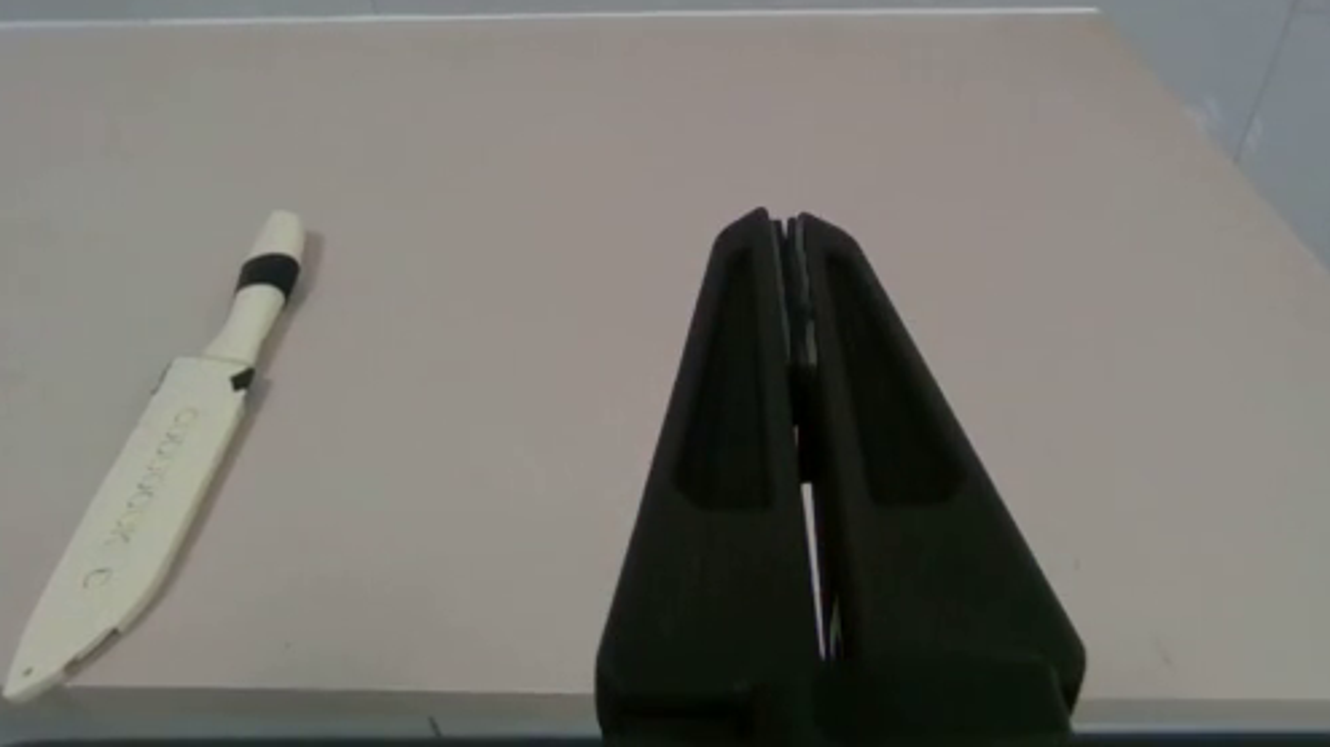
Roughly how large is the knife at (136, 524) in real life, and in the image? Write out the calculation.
True size ≈ 21.4 cm
Edge pixels: (47, 690), (301, 222)
Size in pixels = √((301 - 47)² + (690 - 222)²) = 532 px
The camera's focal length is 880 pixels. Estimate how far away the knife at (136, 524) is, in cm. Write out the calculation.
Depth = focal length × true size / size in pixels = 880 × 21.4 / 532 = 35.4 cm
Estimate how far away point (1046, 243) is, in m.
0.429
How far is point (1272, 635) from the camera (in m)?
0.284
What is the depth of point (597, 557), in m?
0.306
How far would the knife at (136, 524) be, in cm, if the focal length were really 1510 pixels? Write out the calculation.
Depth = focal length × true size / size in pixels = 1510 × 21.4 / 532 = 60.7 cm
